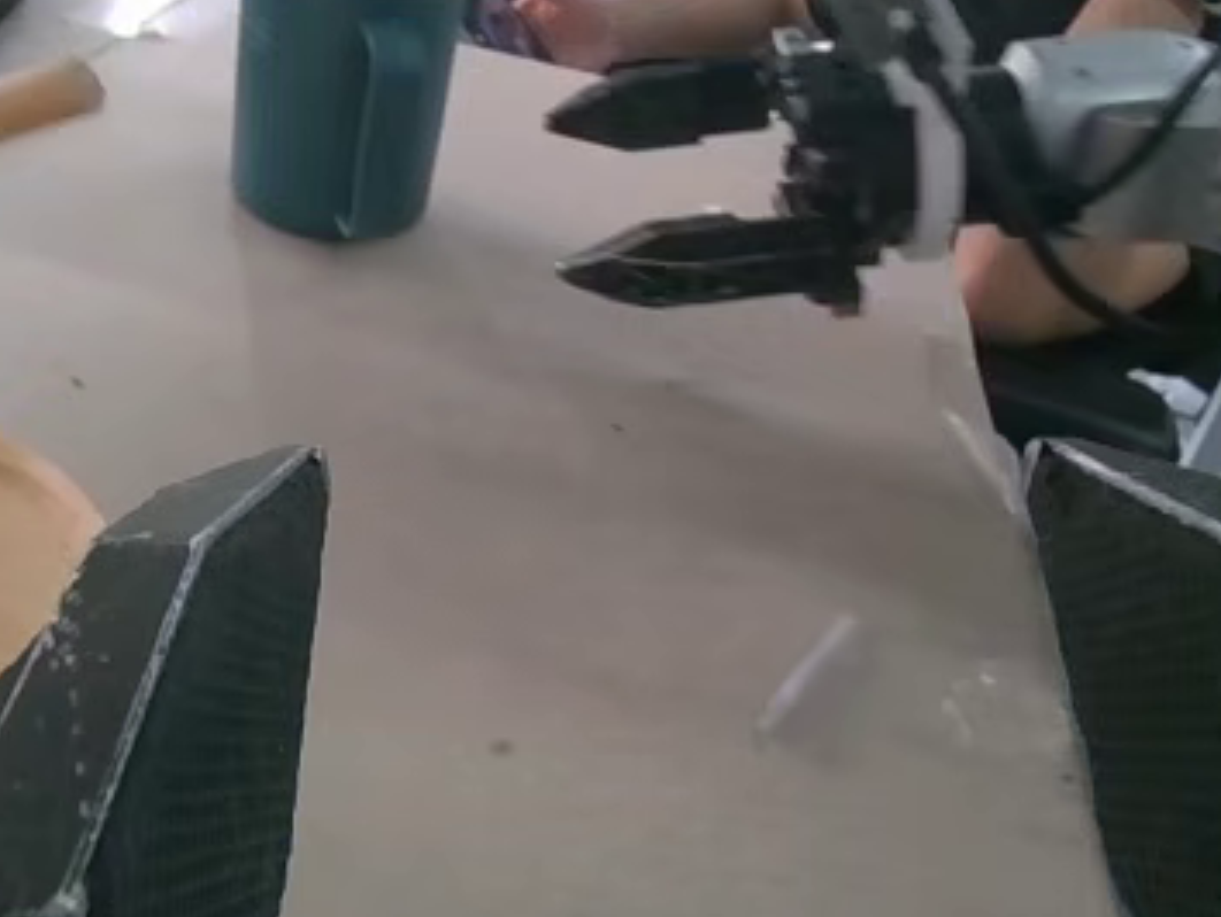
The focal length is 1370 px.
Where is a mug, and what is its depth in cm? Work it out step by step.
Position in the image: (353, 15)
Endpoints: (238, 65), (444, 105)
Size in the image = √((444 − 238)² + (105 − 65)²) = 210 px
Actual size ≈ 7.0 cm
Distance from the camera = focal length × actual size ÷ size in the image = 1370 × 7.0 ÷ 210 = 45.7 cm
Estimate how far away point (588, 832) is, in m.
0.278
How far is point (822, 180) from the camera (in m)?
0.391
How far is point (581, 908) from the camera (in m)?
0.261
